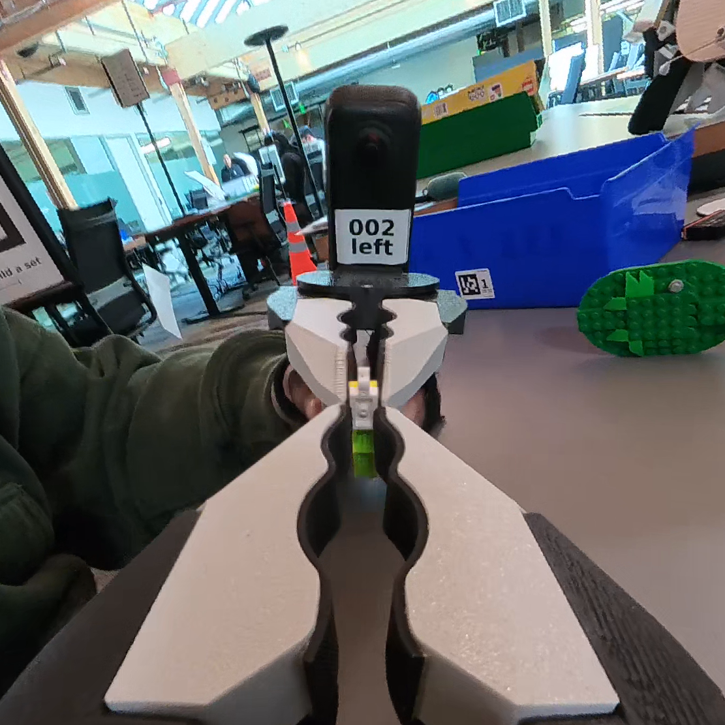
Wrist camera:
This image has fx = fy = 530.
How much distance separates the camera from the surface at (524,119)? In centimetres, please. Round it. 120 centimetres
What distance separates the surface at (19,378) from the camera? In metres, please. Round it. 0.33 metres
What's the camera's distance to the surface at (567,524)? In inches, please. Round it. 9 inches
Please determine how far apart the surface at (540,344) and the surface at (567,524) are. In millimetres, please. 224 millimetres
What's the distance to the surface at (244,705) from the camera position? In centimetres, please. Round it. 6 centimetres
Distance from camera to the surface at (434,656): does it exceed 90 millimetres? no
